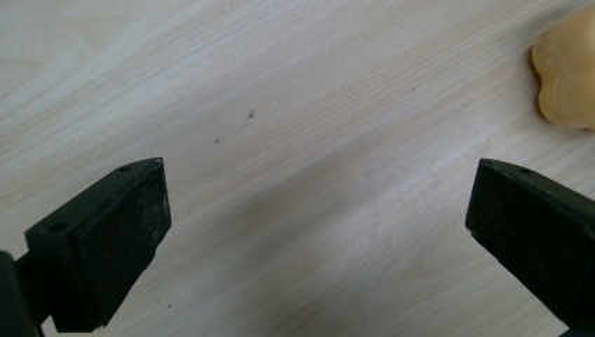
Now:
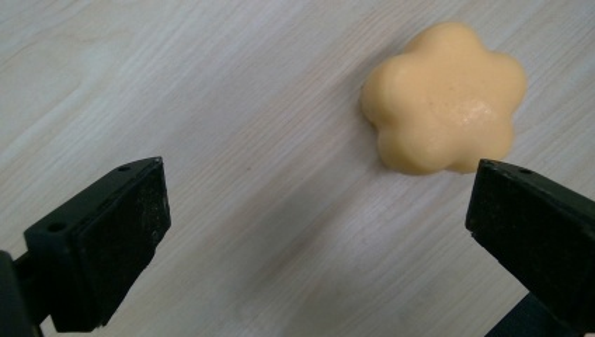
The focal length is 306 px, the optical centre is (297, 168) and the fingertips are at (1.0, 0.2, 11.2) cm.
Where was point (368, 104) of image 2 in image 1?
[558, 45]
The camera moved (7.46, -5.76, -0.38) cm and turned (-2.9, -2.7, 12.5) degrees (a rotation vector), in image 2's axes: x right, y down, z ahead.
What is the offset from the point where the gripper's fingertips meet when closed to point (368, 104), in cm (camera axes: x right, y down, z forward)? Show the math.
In image 1: (558, 45)
Lens distortion: small
With the camera's turn undone = (558, 45) rotated by (2.9, 2.7, -12.5) degrees = (554, -38)
Parallax in x = 554 - 368 = 186 px
Pixels from centre = 554 - 297 = 257 px
Depth = (focal length * move right - pixels from centre * move ahead) / parallax = (306 * 7.46 - 257 * (-0.38)) / 186 = (2282.76 - (-97.66)) / 186 = 2380.42 / 186 = 12.8 cm
Right of the camera = (x - centre x) * depth / focal length = (368 - 297) * 12.8 / 306 = 3.0 cm
Down from the camera = (y - centre y) * depth / focal length = (104 - 168) * 12.8 / 306 = -2.7 cm
From the fingertips = (right, down, depth) - fingertips = (3.0, -2.7, 12.8) - (1.0, 0.2, 11.2) = (2.0, -2.9, 1.6) cm
Between the fingers? no
